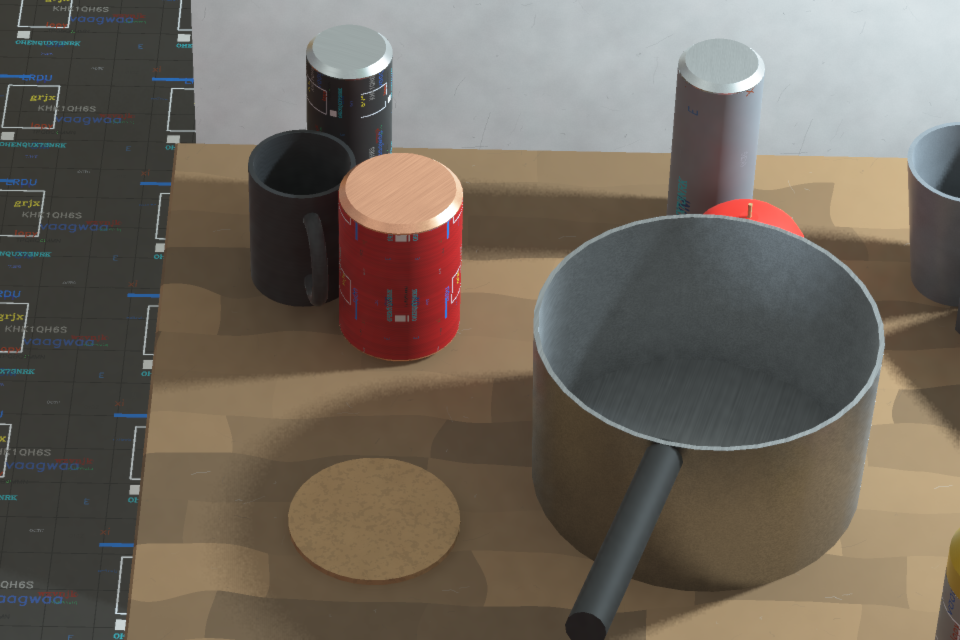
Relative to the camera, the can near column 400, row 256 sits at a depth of 2.13 m.
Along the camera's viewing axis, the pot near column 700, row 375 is 2.18 m out.
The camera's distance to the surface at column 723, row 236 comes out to 2.13 m.
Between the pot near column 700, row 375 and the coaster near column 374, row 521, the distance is 0.23 m.
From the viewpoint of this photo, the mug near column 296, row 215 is 2.17 m away.
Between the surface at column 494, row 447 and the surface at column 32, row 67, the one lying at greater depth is the surface at column 32, row 67.
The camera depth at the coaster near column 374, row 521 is 2.08 m.
